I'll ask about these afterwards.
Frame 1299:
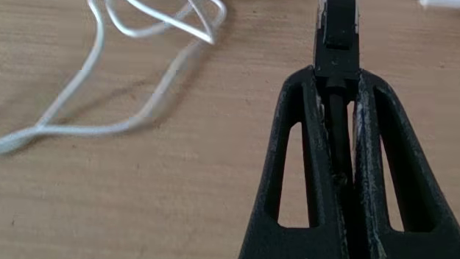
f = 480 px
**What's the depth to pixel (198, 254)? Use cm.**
Its depth is about 18.4 centimetres.

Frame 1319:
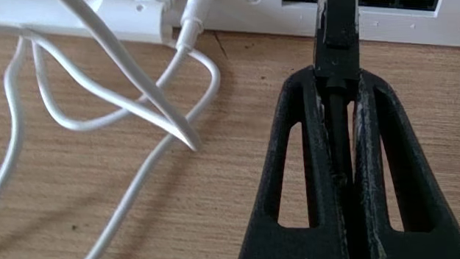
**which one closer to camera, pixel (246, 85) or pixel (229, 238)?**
I'd say pixel (229, 238).

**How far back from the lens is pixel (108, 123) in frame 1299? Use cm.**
Somewhere near 22.4 centimetres.

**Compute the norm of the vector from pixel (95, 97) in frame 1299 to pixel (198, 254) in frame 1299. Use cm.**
Roughly 9.3 centimetres.

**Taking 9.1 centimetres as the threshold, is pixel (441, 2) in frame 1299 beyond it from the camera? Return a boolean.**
True

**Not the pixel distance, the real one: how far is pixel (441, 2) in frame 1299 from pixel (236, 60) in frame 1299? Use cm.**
10.2 centimetres or so.

